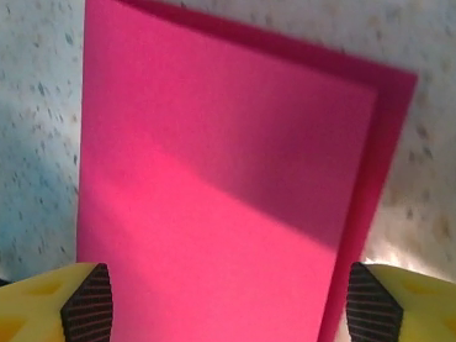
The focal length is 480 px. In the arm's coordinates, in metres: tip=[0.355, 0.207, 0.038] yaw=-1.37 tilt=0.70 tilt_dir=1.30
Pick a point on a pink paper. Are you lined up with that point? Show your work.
Pink paper: pixel (224, 143)
Spot straight below the gripper: (286, 247)
Error right in the image ≈ -0.017 m
Error up in the image ≈ 0.023 m
Image right, in the arm's axes = (cos(yaw), sin(yaw)) = (cos(-1.37), sin(-1.37)) = (0.199, -0.980)
Image up, in the arm's axes = (-sin(yaw), cos(yaw)) = (0.980, 0.199)
Move = error right · image right + error up · image up = -0.017 · (0.199, -0.980) + 0.023 · (0.980, 0.199) = (0.019, 0.021) m
New position = tip + move = (0.355, 0.207) + (0.019, 0.021) = (0.374, 0.228) m
Distance to move = √(0.019² + 0.021²) = 0.028 m
Lined up (within 0.02 m)? 0.028 ≥ 0.02, so no
